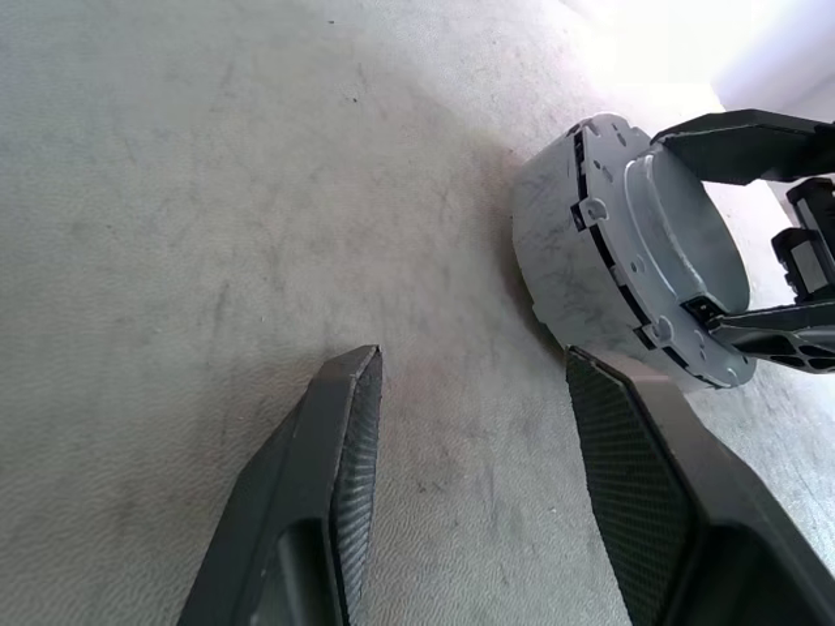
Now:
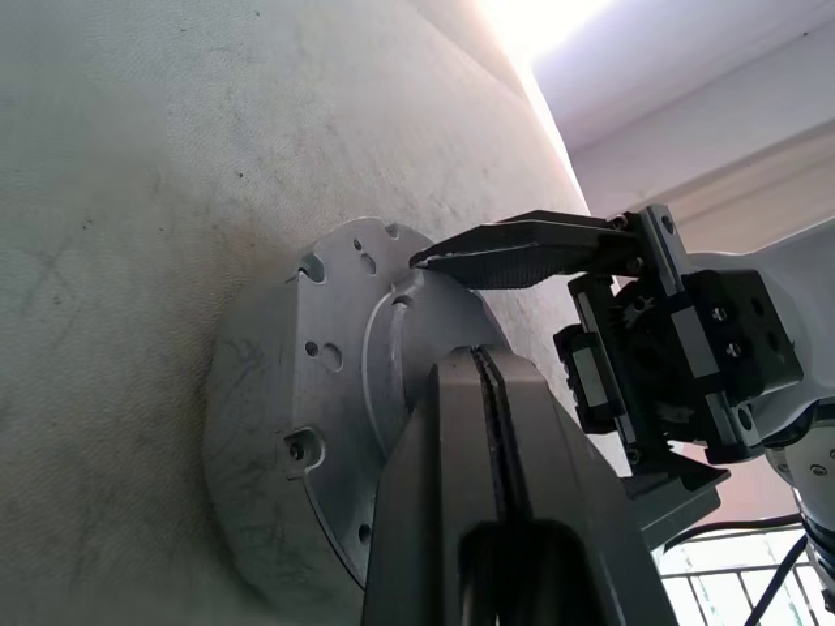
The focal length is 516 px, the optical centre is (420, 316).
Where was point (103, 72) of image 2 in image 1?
[394, 69]
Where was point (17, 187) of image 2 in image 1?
[371, 140]
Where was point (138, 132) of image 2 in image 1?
[420, 107]
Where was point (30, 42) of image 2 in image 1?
[359, 54]
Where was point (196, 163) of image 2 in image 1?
[455, 128]
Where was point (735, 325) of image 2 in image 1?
out of view
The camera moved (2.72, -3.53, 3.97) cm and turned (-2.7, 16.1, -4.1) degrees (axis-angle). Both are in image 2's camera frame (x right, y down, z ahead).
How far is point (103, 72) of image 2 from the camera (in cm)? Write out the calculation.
Match in image 1: (394, 69)
Lens distortion: small
Without the rotation = (394, 69) rotated by (2.7, -16.1, 4.1) degrees = (261, 18)
Parallax in x = 261 - 103 = 158 px
Pixels from centre = 261 - 420 = -159 px
Depth = (focal length · move right - pixels from centre · move ahead) / parallax = (516 · 2.72 - (-159) · 3.97) / 158 = (1403.52 - (-631.23)) / 158 = 2034.75 / 158 = 12.9 cm
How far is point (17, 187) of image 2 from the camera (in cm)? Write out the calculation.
Match in image 1: (371, 140)
Lens distortion: too large to triangulate
Depth ≈ 9.7 cm
